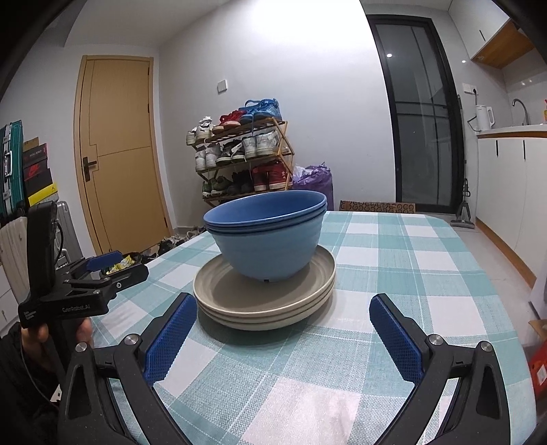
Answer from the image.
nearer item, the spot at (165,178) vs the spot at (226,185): the spot at (226,185)
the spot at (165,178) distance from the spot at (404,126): 2.46 meters
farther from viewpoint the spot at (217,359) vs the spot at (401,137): the spot at (401,137)
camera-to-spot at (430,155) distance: 1.46 meters
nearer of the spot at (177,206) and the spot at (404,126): the spot at (404,126)
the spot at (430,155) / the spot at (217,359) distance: 2.09 meters
